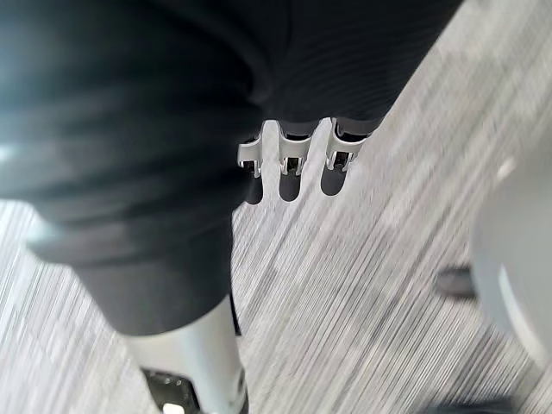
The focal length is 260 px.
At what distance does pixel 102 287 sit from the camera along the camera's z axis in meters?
0.053

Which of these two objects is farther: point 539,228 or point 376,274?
point 376,274

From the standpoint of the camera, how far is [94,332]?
95.5 centimetres

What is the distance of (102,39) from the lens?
37mm

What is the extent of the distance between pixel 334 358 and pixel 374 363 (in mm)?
84

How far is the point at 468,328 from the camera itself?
0.484 meters

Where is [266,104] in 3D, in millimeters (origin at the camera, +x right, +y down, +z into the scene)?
(-1, -30, 68)

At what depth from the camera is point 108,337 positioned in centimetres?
91.5

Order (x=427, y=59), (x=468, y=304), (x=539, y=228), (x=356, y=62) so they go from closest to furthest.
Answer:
(x=356, y=62), (x=539, y=228), (x=468, y=304), (x=427, y=59)

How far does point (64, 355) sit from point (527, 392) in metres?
1.429

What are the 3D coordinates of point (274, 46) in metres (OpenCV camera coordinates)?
(0.001, -0.035, 0.053)

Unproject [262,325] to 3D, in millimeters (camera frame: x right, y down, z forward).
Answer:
(-17, 275, 659)

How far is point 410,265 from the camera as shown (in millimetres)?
531

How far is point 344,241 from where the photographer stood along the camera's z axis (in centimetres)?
59.0

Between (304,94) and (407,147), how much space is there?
0.565 metres

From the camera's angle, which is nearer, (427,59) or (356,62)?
(356,62)

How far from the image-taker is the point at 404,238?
1.769 feet

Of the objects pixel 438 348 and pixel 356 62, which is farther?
pixel 438 348

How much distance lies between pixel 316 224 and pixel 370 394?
37.5 centimetres

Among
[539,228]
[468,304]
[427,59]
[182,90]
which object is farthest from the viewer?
[427,59]

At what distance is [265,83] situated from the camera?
0.060m

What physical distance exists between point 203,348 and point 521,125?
664 mm

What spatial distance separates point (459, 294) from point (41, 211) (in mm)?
619
